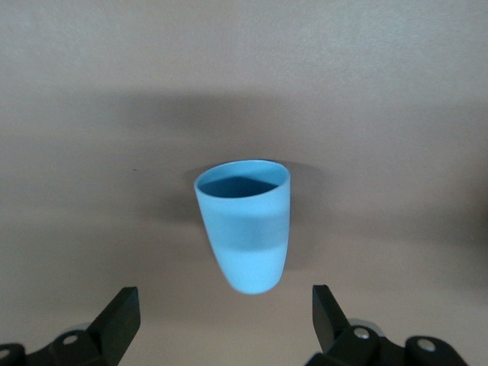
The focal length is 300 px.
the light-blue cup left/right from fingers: right 0.7 centimetres
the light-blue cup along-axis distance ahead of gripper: 7.8 centimetres
